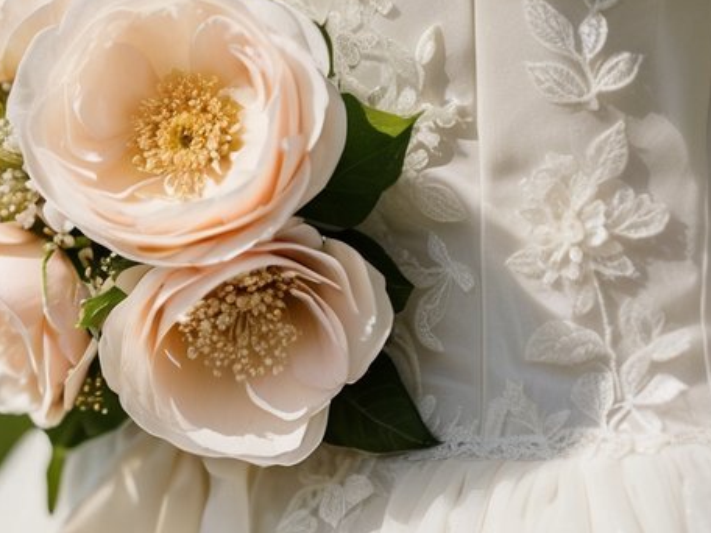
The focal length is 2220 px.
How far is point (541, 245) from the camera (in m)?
0.64
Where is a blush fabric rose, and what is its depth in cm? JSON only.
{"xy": [178, 117], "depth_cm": 62.7}
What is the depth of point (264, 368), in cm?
62.7
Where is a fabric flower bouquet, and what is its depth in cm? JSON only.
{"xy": [148, 204], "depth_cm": 61.5}
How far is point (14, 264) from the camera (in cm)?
65.6
